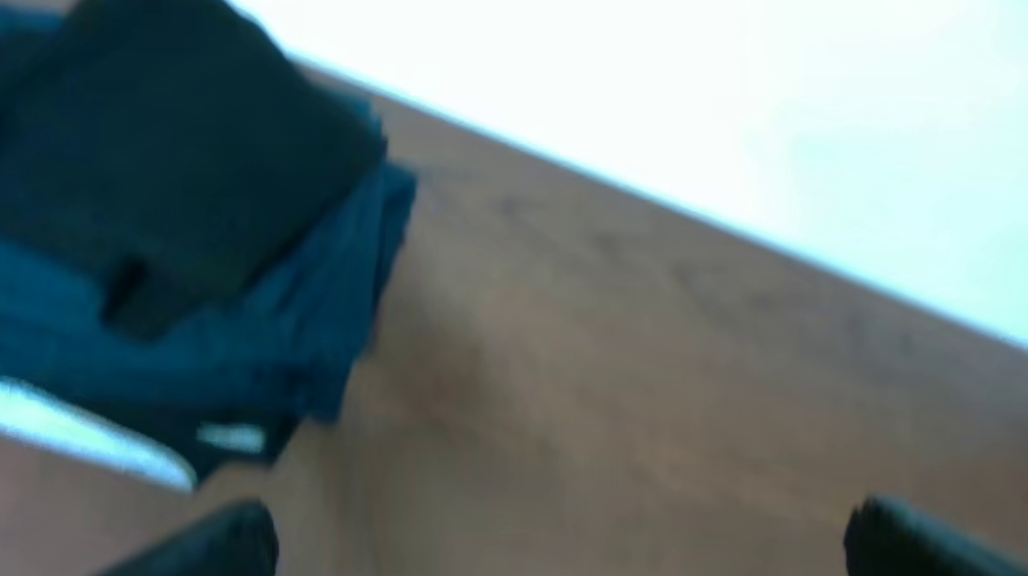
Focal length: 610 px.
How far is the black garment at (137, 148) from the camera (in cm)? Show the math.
Actual size ~ 19.4 cm
Edge pixels: (14, 40), (270, 264)
Size in pixels = sqrt((270 - 14)**2 + (264 - 40)**2) = 340 px
Distance = focal length * actual size / size in pixels = 610 * 19.4 / 340 = 34.8 cm
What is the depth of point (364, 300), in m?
0.414
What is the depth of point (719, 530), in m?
0.513
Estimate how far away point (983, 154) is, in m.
0.641
